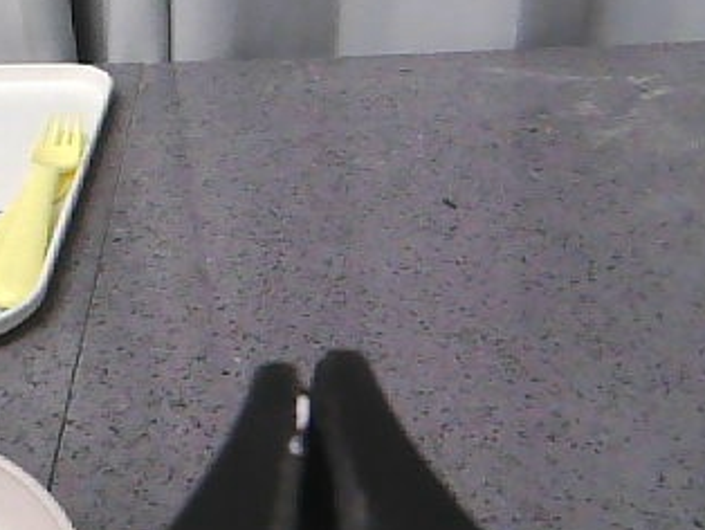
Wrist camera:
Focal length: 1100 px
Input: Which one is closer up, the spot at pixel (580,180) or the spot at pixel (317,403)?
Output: the spot at pixel (317,403)
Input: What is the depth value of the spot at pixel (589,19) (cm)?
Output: 75.5 centimetres
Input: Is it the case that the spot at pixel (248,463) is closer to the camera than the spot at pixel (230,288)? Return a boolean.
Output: true
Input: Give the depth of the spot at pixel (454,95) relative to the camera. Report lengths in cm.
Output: 66.3 centimetres
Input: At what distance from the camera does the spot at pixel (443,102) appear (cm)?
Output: 65.4 centimetres
